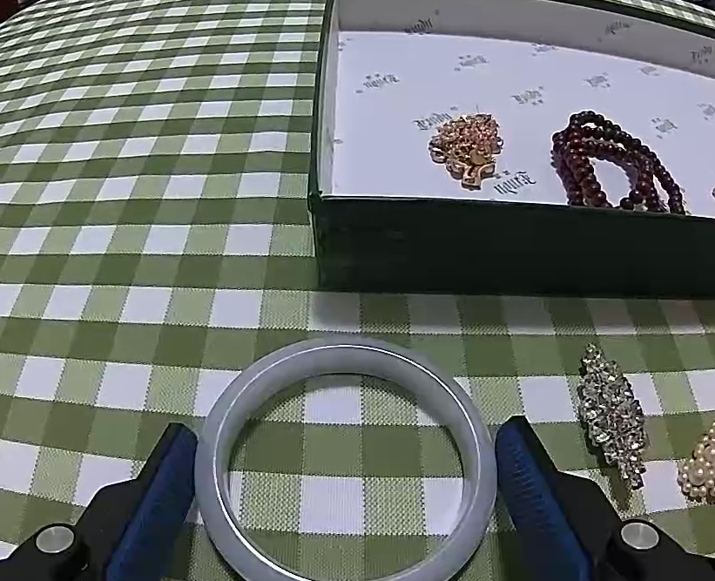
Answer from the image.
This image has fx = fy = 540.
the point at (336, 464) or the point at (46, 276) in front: The point at (336, 464)
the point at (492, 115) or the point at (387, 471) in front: The point at (387, 471)
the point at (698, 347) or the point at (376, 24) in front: The point at (698, 347)
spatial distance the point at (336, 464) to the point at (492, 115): 17.2 centimeters
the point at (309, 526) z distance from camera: 11.3 centimeters
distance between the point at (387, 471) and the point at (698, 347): 10.9 centimeters
